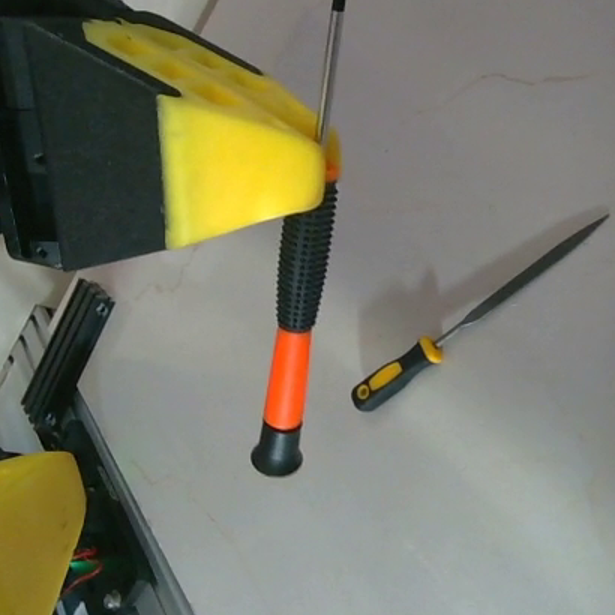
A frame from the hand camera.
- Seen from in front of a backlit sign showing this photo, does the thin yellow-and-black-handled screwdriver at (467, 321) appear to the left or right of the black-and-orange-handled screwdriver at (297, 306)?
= right
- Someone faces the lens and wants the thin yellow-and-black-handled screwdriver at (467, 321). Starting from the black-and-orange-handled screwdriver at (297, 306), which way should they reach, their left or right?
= left
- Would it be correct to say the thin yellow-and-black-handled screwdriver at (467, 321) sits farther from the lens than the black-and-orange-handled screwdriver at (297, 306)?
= yes
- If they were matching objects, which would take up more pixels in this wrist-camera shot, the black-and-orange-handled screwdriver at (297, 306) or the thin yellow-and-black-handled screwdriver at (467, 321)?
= the black-and-orange-handled screwdriver
